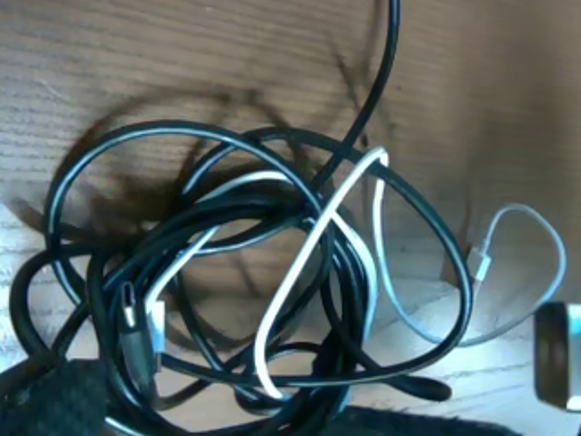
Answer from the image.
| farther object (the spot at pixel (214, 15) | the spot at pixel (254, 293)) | The spot at pixel (254, 293) |
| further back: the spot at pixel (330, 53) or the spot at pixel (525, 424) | The spot at pixel (525, 424) |
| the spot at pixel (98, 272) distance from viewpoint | 7.8 inches |
